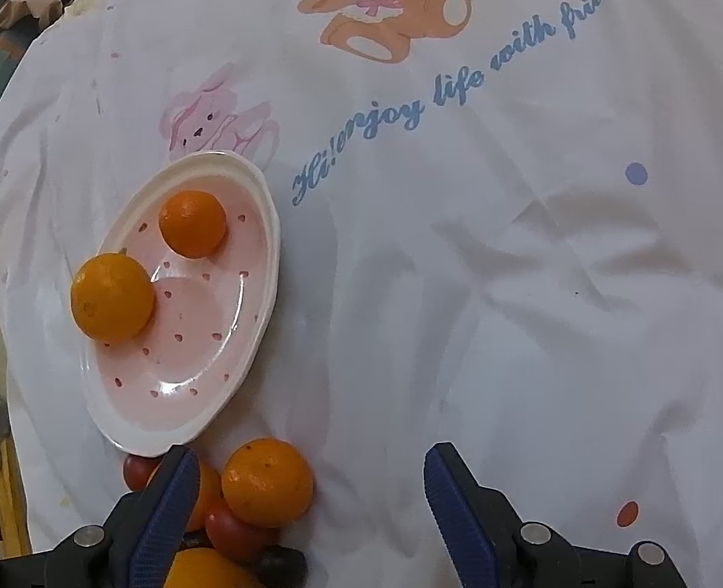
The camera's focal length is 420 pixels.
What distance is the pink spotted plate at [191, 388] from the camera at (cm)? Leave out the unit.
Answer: 23.7
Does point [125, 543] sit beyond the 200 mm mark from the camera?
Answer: No
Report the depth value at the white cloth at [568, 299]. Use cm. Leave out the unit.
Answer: 16.0
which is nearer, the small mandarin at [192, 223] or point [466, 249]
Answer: point [466, 249]
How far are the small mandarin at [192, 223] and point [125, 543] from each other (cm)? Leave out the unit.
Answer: 20.0
